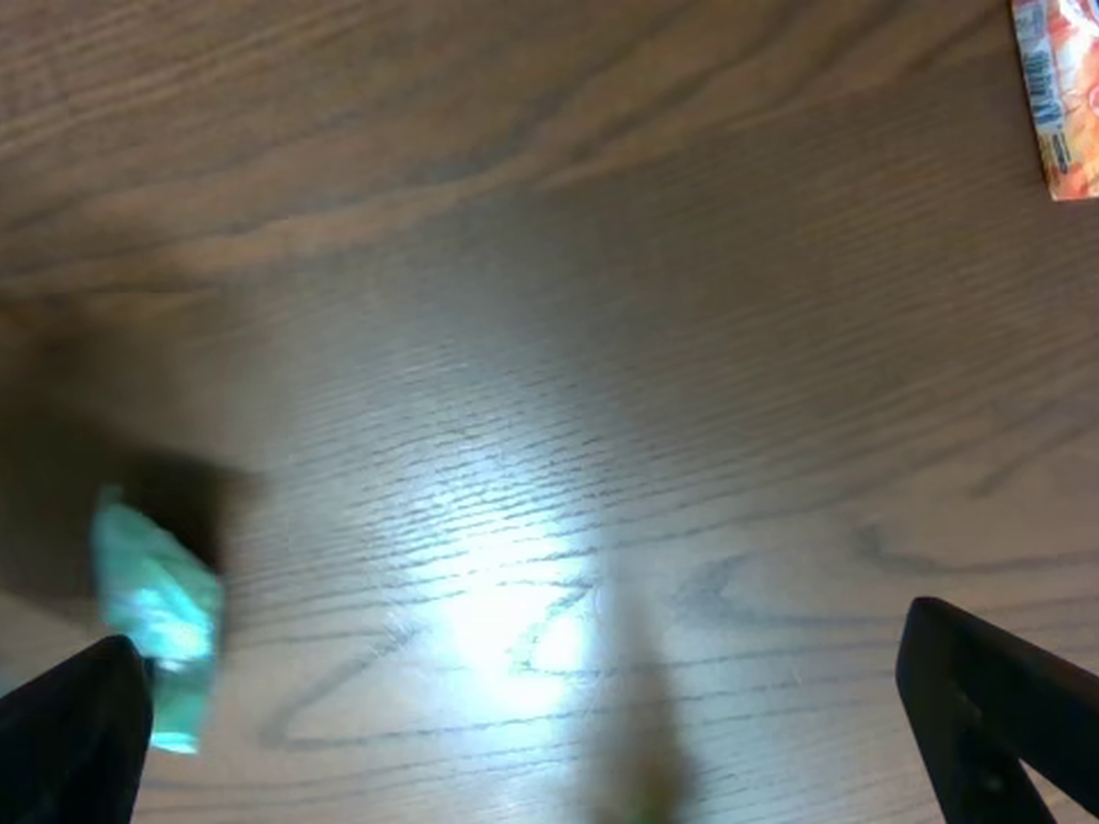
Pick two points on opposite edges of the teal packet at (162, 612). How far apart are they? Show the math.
Real size ≈ 10.9 cm
Edges: (149, 521), (184, 752)
Size in the image = √((184 - 149)² + (752 - 521)²) = 234 px
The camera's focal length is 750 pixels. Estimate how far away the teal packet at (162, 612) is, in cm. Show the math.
Distance from the camera = focal length × real size / size in the image = 750 × 10.9 / 234 = 34.9 cm
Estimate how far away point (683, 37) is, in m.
0.273
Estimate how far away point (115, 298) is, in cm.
31.9
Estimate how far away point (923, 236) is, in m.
0.289
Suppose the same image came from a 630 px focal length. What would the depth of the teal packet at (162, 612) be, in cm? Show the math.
Distance from the camera = focal length × real size / size in the image = 630 × 10.9 / 234 = 29.3 cm
